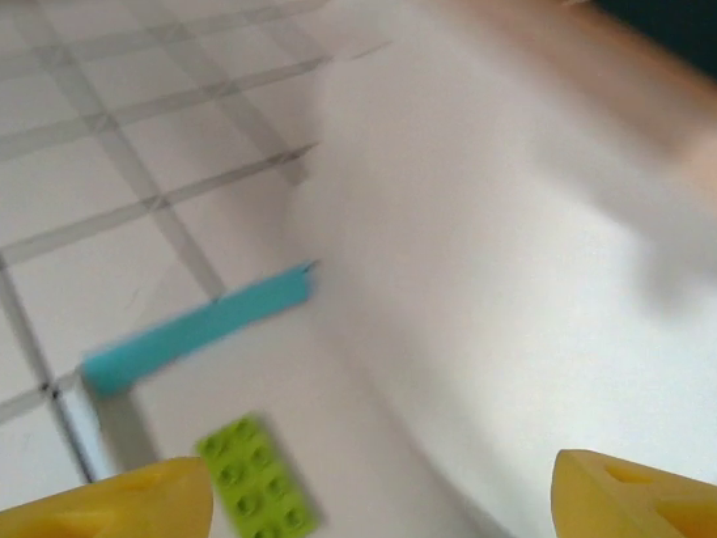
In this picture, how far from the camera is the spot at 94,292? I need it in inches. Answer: Roughly 11.9 inches from the viewpoint.
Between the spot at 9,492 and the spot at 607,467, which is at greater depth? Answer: Looks like the spot at 9,492.
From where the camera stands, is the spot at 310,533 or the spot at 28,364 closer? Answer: The spot at 310,533 is in front.
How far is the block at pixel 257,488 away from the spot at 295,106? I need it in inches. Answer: My estimate is 12.5 inches.
